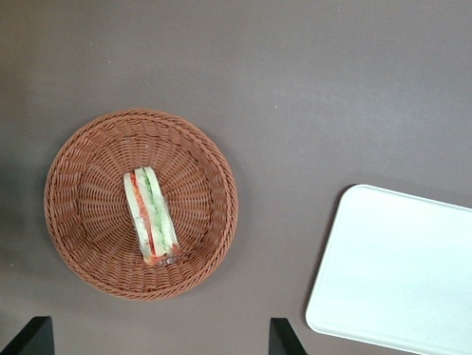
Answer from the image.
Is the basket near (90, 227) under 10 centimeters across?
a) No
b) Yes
a
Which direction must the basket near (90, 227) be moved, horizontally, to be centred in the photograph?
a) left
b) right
b
